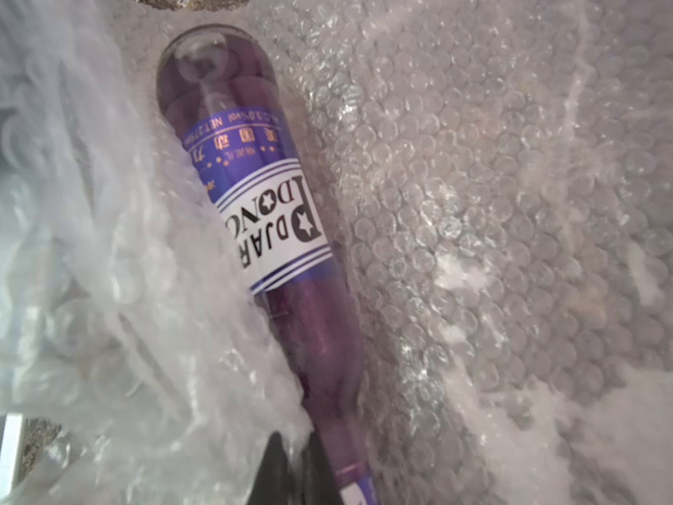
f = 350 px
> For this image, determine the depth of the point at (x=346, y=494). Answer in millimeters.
72 mm
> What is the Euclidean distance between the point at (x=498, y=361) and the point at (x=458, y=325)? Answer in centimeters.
1.9 cm
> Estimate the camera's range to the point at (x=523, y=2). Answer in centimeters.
19.5 cm
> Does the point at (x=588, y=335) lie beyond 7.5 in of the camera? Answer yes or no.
no
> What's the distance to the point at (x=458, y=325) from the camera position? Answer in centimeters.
15.5 cm
